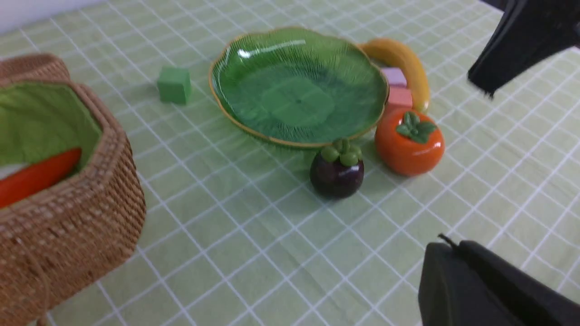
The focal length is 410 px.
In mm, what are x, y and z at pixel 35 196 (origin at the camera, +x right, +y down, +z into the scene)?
(-191, 21, 304)

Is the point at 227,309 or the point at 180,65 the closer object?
the point at 227,309

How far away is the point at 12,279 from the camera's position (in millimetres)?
315

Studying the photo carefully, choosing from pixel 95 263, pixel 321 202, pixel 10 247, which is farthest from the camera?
pixel 321 202

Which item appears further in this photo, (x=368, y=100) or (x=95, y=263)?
(x=368, y=100)

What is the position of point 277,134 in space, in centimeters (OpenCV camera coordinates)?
(-2.1, -4.4, 53.4)

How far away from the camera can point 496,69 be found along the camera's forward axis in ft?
1.052

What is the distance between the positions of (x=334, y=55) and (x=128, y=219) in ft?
1.258

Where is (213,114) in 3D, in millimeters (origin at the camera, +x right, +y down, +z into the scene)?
(-109, -73, 558)

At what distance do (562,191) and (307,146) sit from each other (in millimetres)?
325

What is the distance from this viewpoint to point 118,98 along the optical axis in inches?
22.18

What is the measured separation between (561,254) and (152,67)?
1.917 ft

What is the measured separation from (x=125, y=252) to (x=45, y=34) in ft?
1.421

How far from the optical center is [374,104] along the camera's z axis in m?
0.562

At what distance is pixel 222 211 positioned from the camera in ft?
1.549

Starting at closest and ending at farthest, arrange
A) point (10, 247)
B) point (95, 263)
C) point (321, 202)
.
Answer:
point (10, 247)
point (95, 263)
point (321, 202)

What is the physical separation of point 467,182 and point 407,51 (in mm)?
223

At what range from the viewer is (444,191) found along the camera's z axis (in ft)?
1.660

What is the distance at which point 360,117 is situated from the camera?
0.559m

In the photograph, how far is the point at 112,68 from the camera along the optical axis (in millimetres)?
601

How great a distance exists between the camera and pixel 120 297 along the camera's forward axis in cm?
39.1

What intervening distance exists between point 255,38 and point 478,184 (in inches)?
14.55

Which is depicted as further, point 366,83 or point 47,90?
point 366,83
